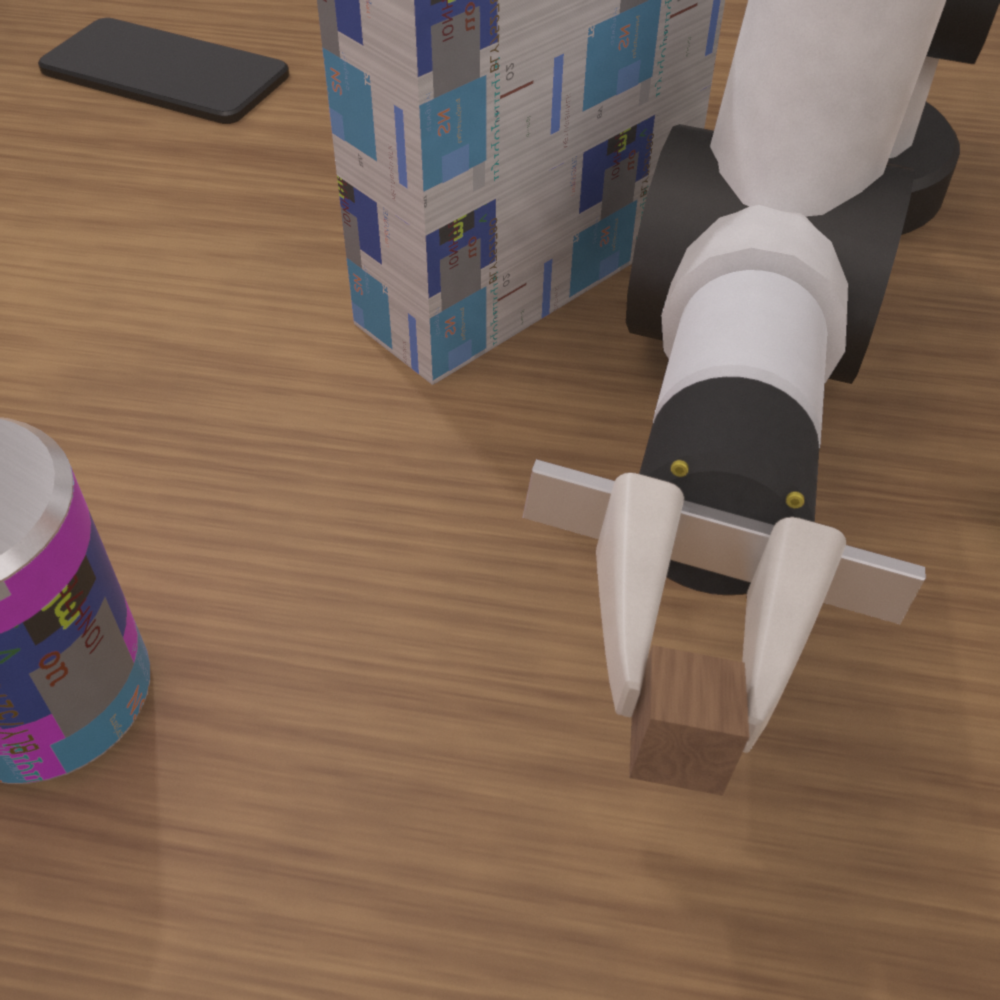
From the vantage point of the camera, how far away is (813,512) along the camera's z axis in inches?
13.01

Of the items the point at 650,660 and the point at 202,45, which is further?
the point at 202,45

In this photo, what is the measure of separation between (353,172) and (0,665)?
248 mm

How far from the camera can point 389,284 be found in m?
0.494

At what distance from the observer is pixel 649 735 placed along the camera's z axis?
0.267 metres

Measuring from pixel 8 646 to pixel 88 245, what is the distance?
1.046 ft

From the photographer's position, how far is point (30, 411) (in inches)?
19.71

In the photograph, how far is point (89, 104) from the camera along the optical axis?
0.673 metres

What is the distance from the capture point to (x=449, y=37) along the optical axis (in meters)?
0.399

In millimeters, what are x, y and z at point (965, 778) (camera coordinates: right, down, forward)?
(162, 97, 387)

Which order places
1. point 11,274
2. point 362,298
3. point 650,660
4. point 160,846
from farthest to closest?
point 11,274 → point 362,298 → point 160,846 → point 650,660

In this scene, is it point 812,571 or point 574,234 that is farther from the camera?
point 574,234

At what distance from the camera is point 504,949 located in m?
0.347

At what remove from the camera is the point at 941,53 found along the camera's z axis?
0.526m

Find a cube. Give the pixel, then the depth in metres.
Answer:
(689, 721), 0.264 metres

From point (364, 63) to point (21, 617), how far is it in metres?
0.238

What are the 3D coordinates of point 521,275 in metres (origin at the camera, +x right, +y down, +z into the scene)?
(0.010, -0.103, 0.513)

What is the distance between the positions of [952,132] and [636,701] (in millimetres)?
452
